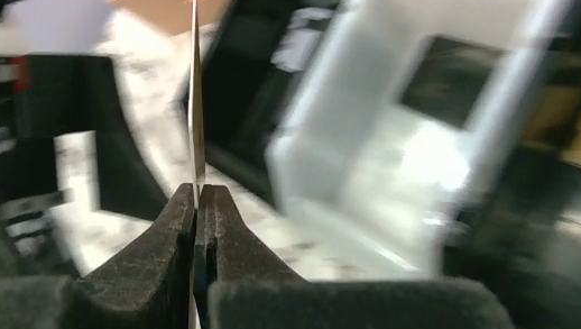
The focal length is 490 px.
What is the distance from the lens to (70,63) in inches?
11.29

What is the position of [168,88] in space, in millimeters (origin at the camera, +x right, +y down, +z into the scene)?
(-138, -86, 533)

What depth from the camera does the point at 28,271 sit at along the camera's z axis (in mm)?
193

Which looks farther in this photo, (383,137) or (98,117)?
(383,137)

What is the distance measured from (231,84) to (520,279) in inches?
10.17

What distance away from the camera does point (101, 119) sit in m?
0.284

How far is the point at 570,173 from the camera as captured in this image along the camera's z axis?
0.942ft

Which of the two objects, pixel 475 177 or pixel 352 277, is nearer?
pixel 475 177

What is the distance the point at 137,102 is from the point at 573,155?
1.456 ft

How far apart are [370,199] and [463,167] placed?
116mm

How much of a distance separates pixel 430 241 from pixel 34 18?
639 millimetres

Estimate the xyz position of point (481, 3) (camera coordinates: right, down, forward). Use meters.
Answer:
(0.106, -0.091, 0.283)

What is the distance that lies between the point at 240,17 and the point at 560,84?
24.4cm

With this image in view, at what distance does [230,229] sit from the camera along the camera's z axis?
0.104m

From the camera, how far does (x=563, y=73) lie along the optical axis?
9.96 inches

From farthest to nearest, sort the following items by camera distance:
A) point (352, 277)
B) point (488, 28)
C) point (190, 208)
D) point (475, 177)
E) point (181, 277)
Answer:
1. point (352, 277)
2. point (488, 28)
3. point (475, 177)
4. point (190, 208)
5. point (181, 277)

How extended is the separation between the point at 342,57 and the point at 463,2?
7.7 cm

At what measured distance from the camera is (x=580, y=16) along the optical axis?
0.241 metres

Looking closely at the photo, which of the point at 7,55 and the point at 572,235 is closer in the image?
the point at 7,55

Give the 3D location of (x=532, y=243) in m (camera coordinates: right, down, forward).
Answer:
(0.132, 0.043, 0.290)

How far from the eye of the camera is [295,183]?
13.27 inches

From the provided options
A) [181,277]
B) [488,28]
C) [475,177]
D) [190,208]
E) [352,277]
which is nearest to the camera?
[181,277]

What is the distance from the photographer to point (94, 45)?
72.0 cm
